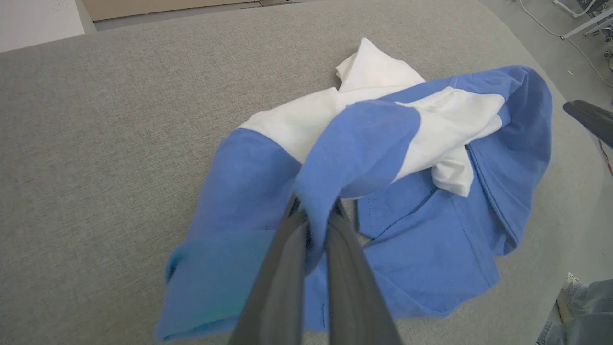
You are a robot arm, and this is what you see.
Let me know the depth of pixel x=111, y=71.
The depth is 18.4 centimeters.
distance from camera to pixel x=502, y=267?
24.4 centimeters or so.
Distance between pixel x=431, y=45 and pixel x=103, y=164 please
Roughly 41.7 centimeters.
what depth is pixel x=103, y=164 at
I'd say 15.6 centimeters.
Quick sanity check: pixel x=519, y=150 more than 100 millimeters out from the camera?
Yes.
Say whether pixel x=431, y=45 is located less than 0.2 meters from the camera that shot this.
No.
